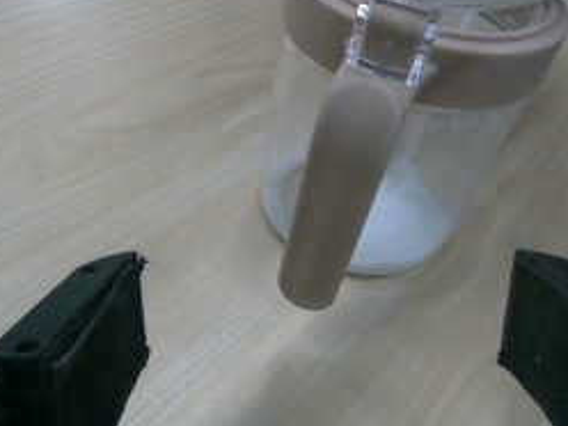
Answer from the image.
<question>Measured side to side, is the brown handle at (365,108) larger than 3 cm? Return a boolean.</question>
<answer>False</answer>
